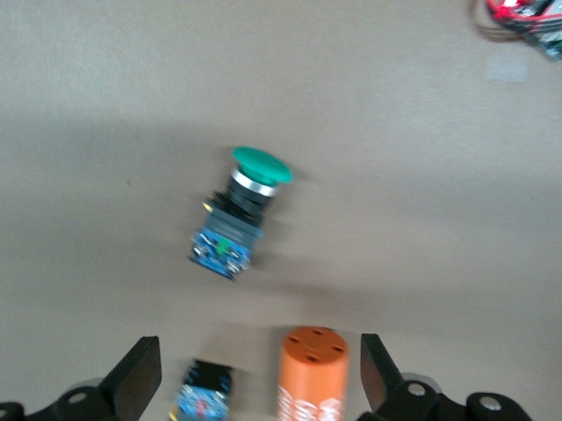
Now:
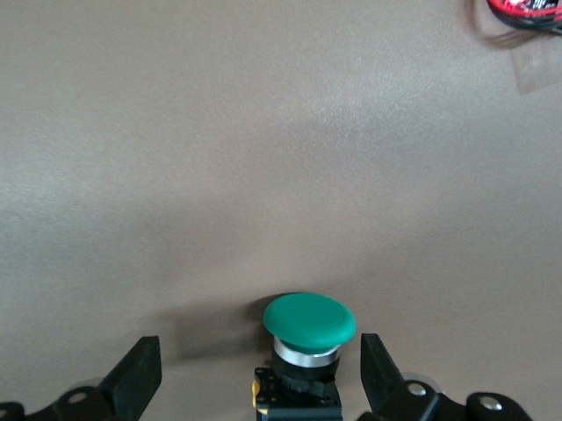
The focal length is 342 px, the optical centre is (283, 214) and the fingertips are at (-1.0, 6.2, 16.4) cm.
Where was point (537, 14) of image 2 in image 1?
[523, 19]
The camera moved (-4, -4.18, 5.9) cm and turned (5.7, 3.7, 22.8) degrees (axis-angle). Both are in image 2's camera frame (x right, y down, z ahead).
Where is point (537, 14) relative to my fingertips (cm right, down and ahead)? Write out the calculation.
Same point in image 1: (523, 19)
Lens distortion: small
With the camera's turn undone = (523, 19) rotated by (-5.7, -3.7, -22.8) degrees = (401, 1)
Disparity in x = 401 − 537 = -136 px
Pixels from centre = 401 − 283 = 118 px
Depth = (focal length × move right − pixels from centre × move ahead) / disparity = (342 × (-4) − 118 × 5.9) / (-136) = (-1368 − 696.2) / (-136) = -2064.2 / (-136) = 15.2 cm
Right of the camera ≈ 11.4 cm
Down from the camera ≈ -9.0 cm
Offset = (right, down, depth) − fingertips = (11.4, -9.0, 15.2) − (-1.0, 6.2, 16.4) = (12.4, -15.2, -1.2) cm
Between the fingers? no
